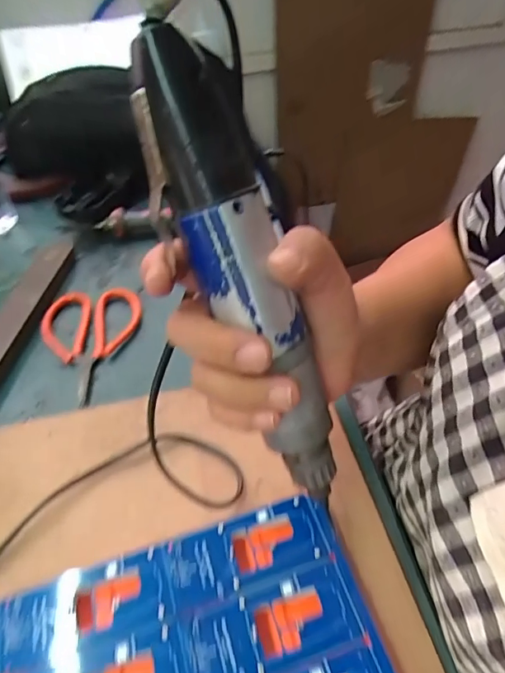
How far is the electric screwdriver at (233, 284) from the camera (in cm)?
20.6
